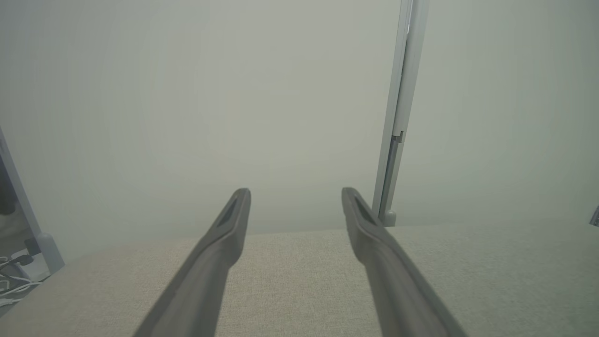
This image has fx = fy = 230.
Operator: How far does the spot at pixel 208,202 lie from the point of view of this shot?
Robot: Maybe 64.5 cm.
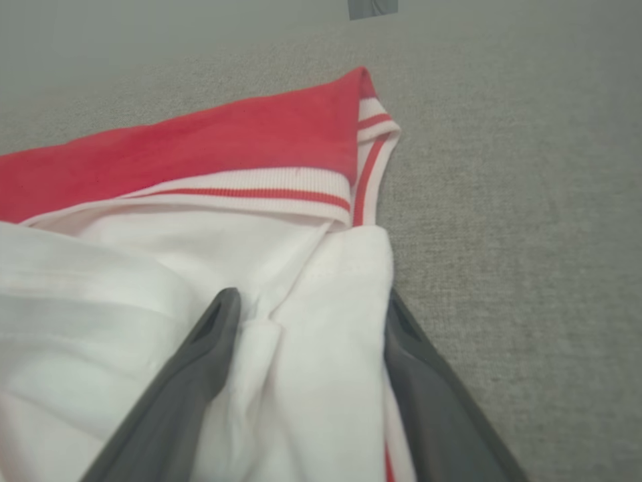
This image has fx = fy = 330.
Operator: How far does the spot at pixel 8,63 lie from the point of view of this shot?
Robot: Maybe 60.0 cm.
